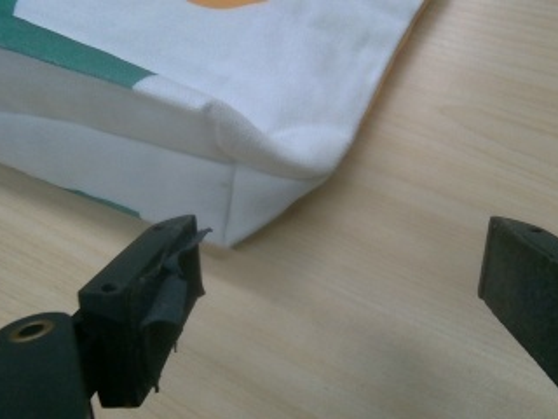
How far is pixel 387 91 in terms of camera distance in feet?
0.654

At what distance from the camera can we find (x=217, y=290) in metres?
0.153

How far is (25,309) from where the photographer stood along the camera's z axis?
153mm

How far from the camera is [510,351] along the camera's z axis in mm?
131

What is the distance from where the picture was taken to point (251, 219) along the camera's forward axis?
15.9 centimetres

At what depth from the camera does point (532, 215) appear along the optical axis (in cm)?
15.6
